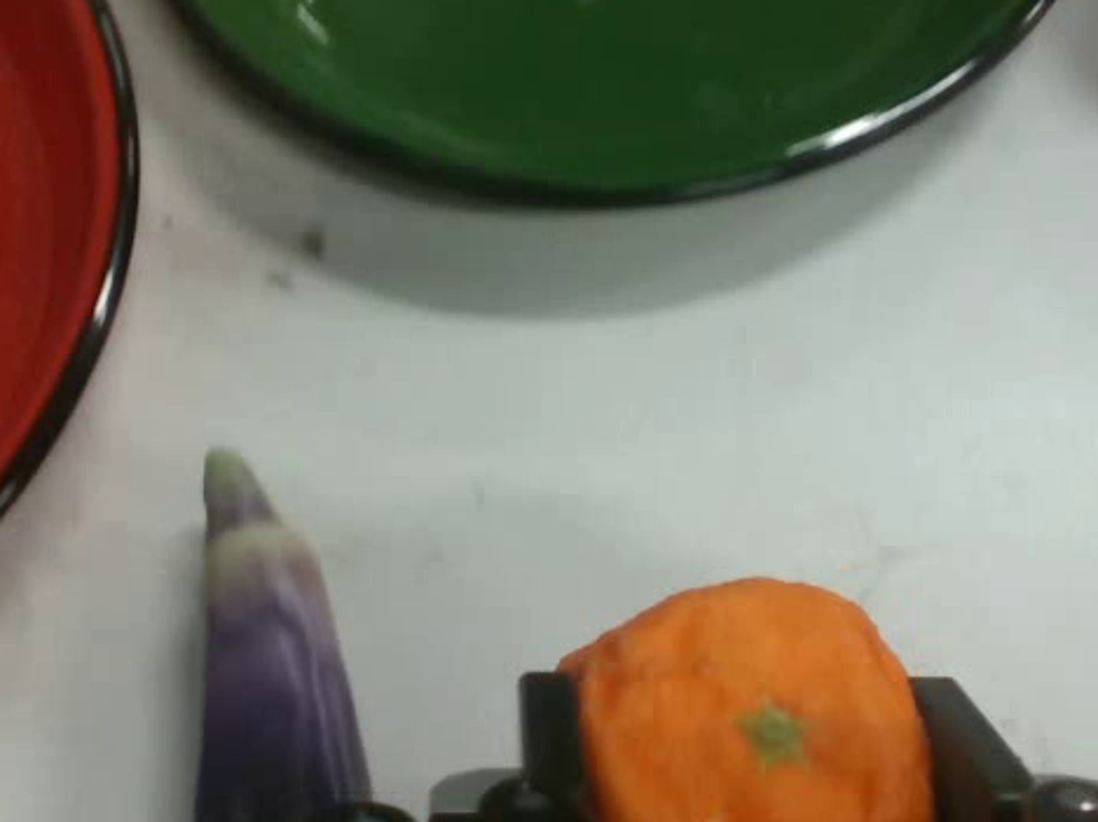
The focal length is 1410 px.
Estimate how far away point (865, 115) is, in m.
0.285
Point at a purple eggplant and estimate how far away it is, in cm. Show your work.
Pixel: (265, 682)
Edge pixels: (205, 685), (350, 690)
Apparent size = sqrt((350 - 205)**2 + (690 - 685)**2) = 145 px
True size ~ 2.4 cm
Depth = focal length * true size / apparent size = 1410 * 2.4 / 145 = 23.3 cm
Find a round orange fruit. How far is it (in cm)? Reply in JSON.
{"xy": [759, 764], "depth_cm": 15.5}
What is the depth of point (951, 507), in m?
0.281
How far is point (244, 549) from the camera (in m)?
0.242
